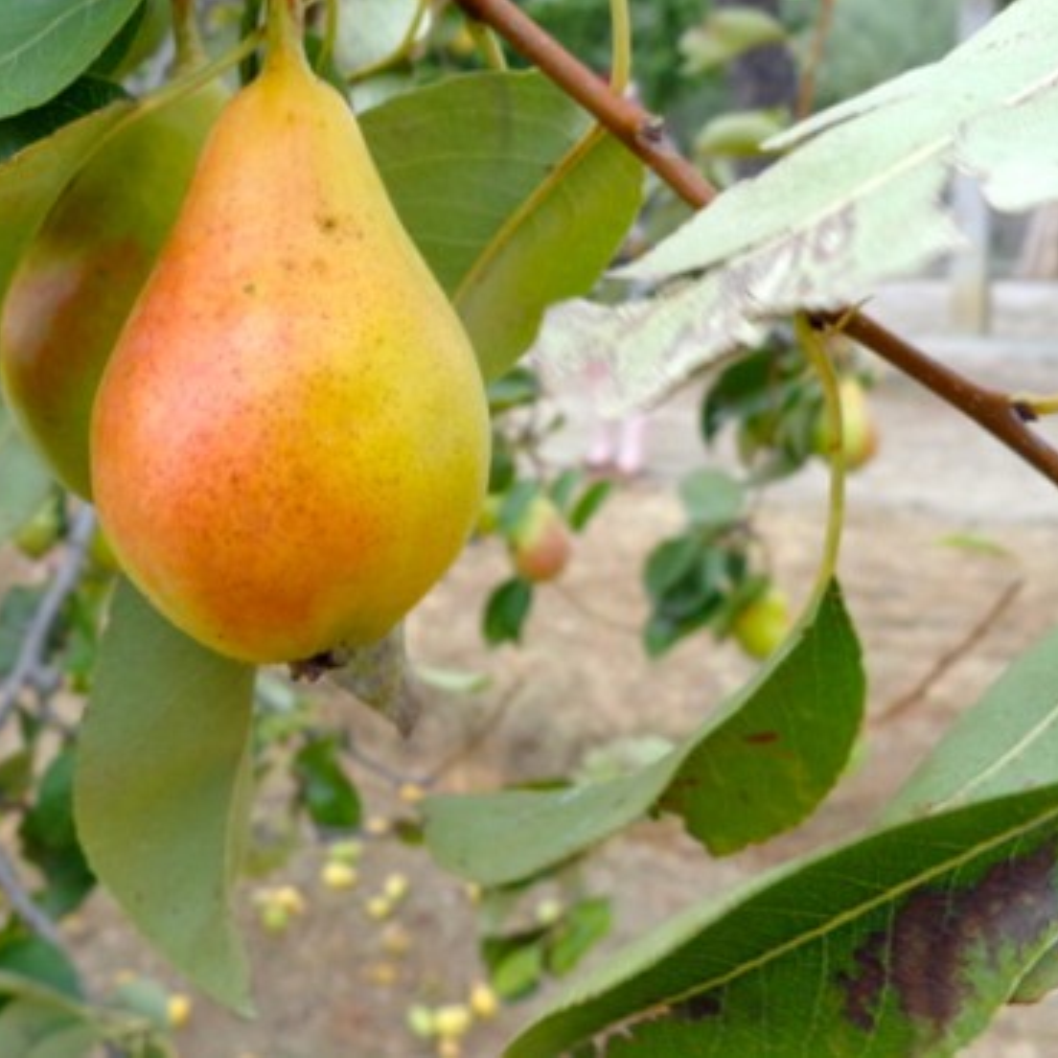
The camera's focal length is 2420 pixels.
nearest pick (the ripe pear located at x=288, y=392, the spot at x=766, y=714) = ripe pear located at x=288, y=392
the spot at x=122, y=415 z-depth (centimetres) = 35
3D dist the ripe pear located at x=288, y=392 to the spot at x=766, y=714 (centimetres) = 13
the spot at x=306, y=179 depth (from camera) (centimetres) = 36
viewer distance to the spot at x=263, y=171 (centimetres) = 36
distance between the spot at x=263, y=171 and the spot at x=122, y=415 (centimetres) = 4
